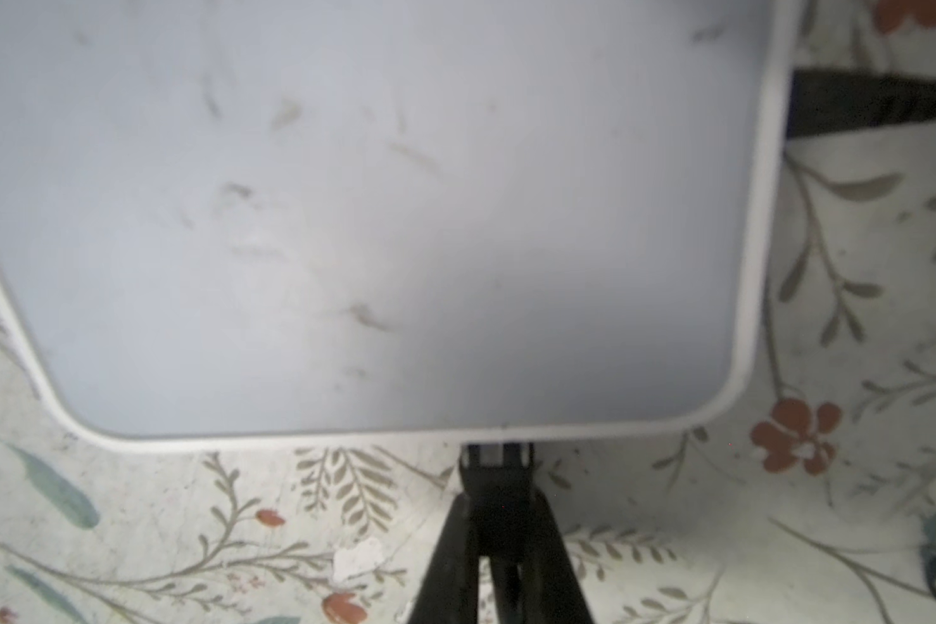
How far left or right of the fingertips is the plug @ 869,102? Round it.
Right: 5 cm
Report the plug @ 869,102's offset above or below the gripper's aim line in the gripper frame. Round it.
Up: 8 cm
